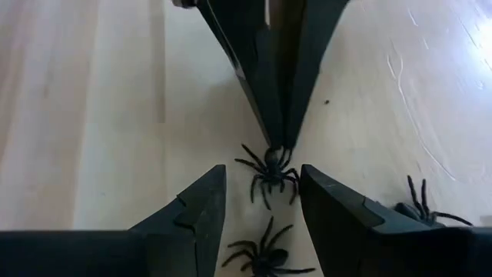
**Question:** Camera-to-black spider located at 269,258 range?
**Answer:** 4.1 inches

